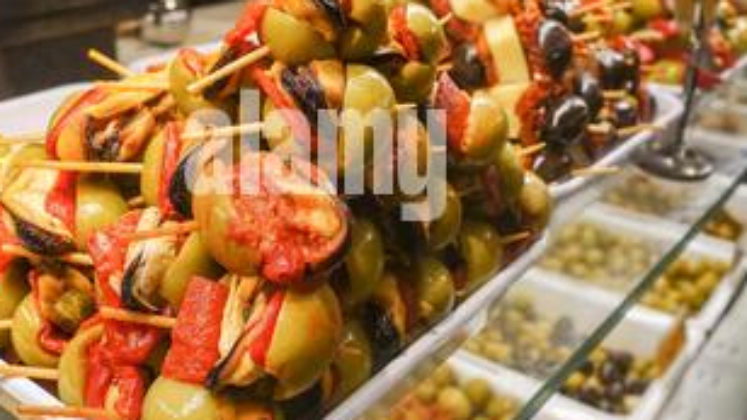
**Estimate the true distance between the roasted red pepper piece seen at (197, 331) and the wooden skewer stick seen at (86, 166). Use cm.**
The actual distance between the roasted red pepper piece seen at (197, 331) and the wooden skewer stick seen at (86, 166) is close to 5.9 centimeters.

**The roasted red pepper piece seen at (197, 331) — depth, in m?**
The distance from the camera to the roasted red pepper piece seen at (197, 331) is 0.293 meters.

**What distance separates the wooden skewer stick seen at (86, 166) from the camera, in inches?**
In camera coordinates, the wooden skewer stick seen at (86, 166) has a depth of 12.8 inches.

